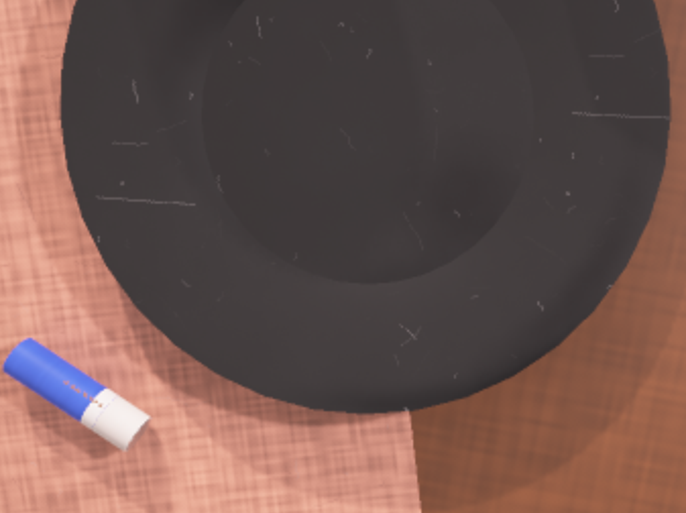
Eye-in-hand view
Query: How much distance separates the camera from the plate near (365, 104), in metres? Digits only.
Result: 0.29
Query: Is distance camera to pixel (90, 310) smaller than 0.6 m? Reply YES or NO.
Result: YES
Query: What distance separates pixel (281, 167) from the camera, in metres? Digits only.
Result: 0.30
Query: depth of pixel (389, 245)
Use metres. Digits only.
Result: 0.29
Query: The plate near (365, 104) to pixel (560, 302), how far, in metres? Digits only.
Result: 0.09
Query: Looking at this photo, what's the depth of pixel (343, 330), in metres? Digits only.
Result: 0.29
